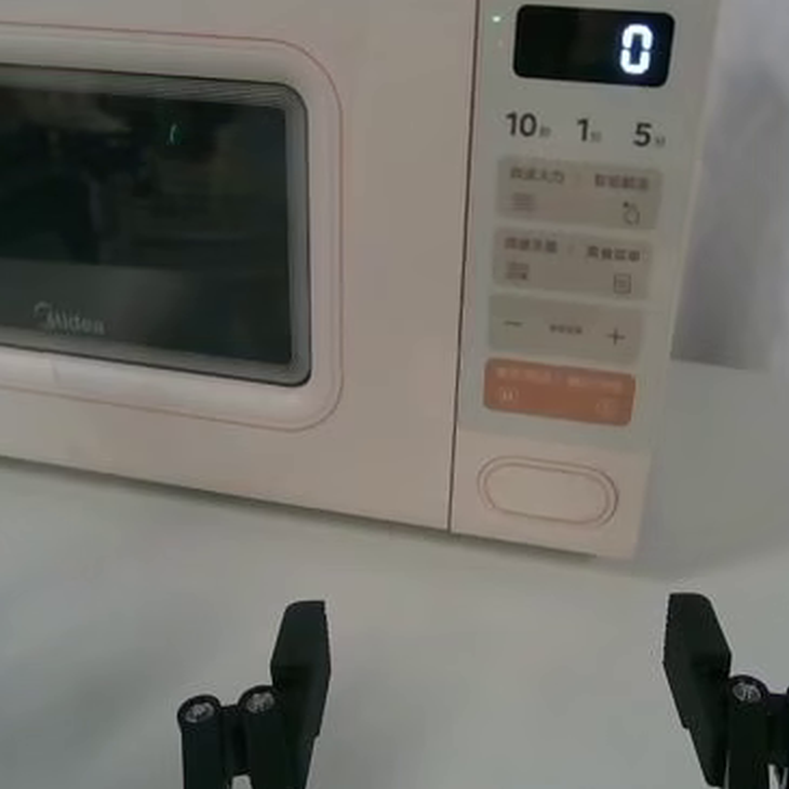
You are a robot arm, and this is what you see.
1. How big is the wide pill-shaped button along its longest side?
~0.058 m
2. Please report the distance between the lens and the wide pill-shaped button.
~0.354 m
3. What is the depth value of the cream microwave door?
~0.358 m
